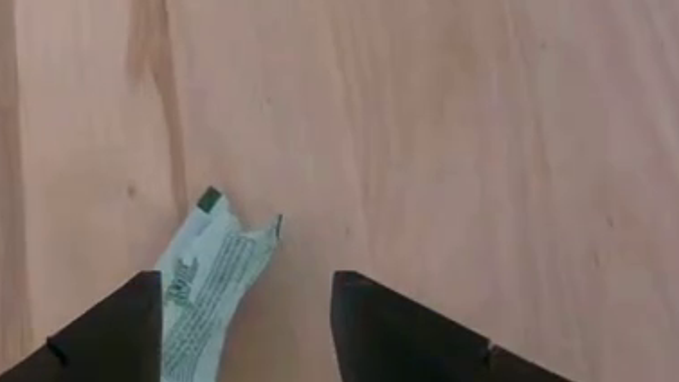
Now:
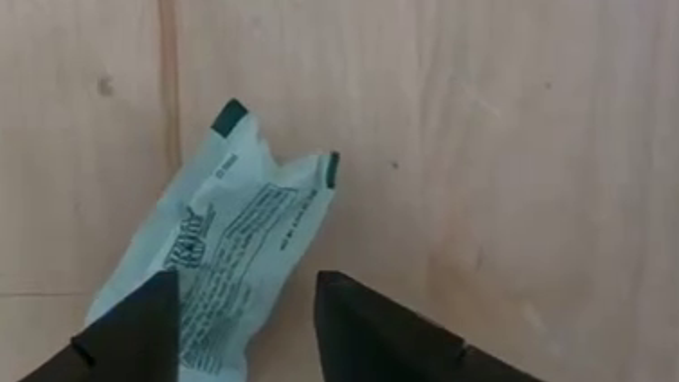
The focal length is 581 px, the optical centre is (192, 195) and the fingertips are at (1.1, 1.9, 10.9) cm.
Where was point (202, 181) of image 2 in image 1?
[189, 240]
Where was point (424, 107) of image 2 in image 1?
[364, 187]
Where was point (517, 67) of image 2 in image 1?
[425, 155]
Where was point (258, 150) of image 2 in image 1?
[230, 220]
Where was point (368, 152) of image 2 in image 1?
[325, 221]
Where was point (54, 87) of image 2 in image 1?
[95, 193]
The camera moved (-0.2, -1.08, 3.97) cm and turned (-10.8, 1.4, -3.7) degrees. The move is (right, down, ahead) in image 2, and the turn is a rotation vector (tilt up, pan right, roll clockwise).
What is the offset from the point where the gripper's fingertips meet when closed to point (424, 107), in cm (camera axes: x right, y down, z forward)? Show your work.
Match in image 1: (364, 187)
Lens distortion: small
Without the rotation = (364, 187) rotated by (10.8, -1.4, 3.7) degrees = (355, 87)
Parallax in x = 355 − 424 = -69 px
Pixels from centre = 355 − 192 = 163 px
Depth = (focal length × move right − pixels from centre × move ahead) / parallax = (581 × (-0.2) − 163 × 3.97) / (-69) = (-116.2 − 647.11) / (-69) = -763.31 / (-69) = 11.1 cm
Right of the camera = (x − centre x) × depth / focal length = (424 − 192) × 11.1 / 581 = 4.4 cm
Down from the camera = (y − centre y) × depth / focal length = (107 − 195) × 11.1 / 581 = -1.7 cm
Offset = (right, down, depth) − fingertips = (4.4, -1.7, 11.1) − (1.1, 1.9, 10.9) = (3.3, -3.6, 0.2) cm
Between the fingers? no
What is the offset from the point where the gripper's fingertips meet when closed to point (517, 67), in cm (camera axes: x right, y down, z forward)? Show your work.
Match in image 1: (425, 155)
Lens distortion: small
Without the rotation = (425, 155) rotated by (10.8, -1.4, 3.7) degrees = (421, 58)
Parallax in x = 421 − 517 = -96 px
Pixels from centre = 421 − 192 = 229 px
Depth = (focal length × move right − pixels from centre × move ahead) / parallax = (581 × (-0.2) − 229 × 3.97) / (-96) = (-116.2 − 909.13) / (-96) = -1025.33 / (-96) = 10.7 cm
Right of the camera = (x − centre x) × depth / focal length = (517 − 192) × 10.7 / 581 = 6.0 cm
Down from the camera = (y − centre y) × depth / focal length = (67 − 195) × 10.7 / 581 = -2.4 cm
Offset = (right, down, depth) − fingertips = (6.0, -2.4, 10.7) − (1.1, 1.9, 10.9) = (4.9, -4.3, -0.2) cm
Between the fingers? no
